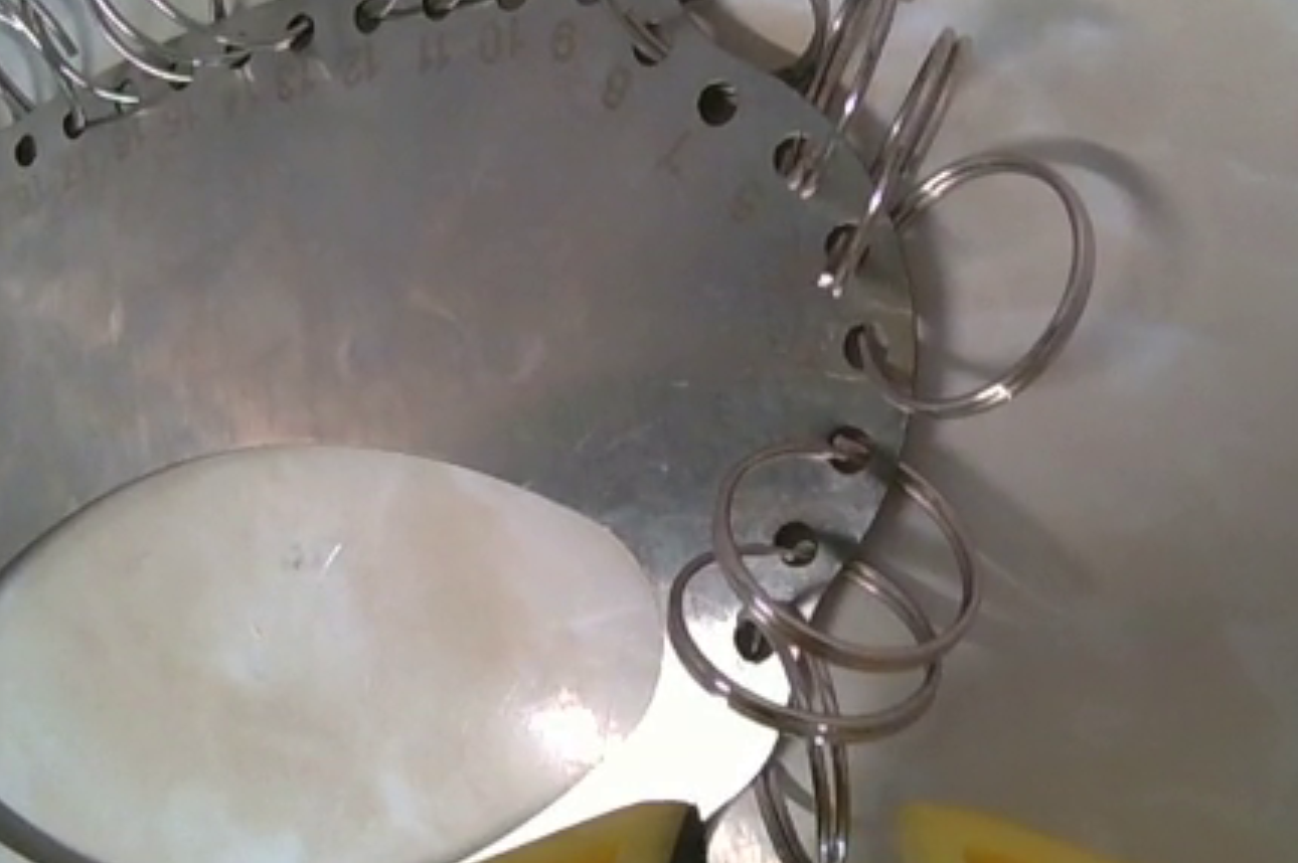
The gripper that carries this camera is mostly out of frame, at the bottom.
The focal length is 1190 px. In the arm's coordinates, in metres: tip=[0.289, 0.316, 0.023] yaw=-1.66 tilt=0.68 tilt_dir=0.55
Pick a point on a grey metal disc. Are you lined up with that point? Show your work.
Grey metal disc: at (176, 282)
Going straight down, the gripper lands at: (854, 818)
Offset right in the image ≈ -0.086 m
Offset up in the image ≈ 0.055 m
Image right, in the arm's axes = (cos(yaw), sin(yaw)) = (cos(-1.66), sin(-1.66)) = (-0.089, -0.996)
Image up, in the arm's axes = (-sin(yaw), cos(yaw)) = (0.996, -0.089)
Move = offset right · image right + offset up · image up = -0.086 · (-0.089, -0.996) + 0.055 · (0.996, -0.089) = (0.062, 0.081) m
Goal = tip + move = (0.289, 0.316) + (0.062, 0.081) = (0.351, 0.397) m
Length of the move = √(0.062² + 0.081²) = 0.102 m
Lined up (within 0.02 m)? 0.102 ≥ 0.02, so no
